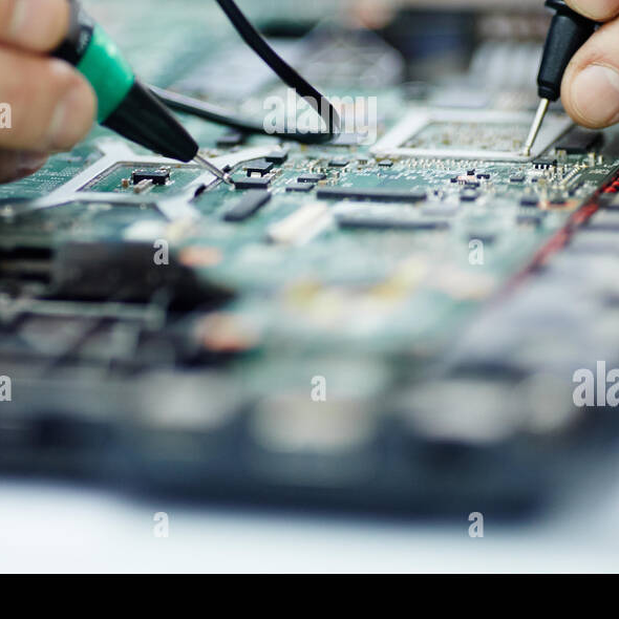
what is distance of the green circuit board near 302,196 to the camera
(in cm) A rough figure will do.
33
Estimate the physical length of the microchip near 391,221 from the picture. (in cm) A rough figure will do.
2
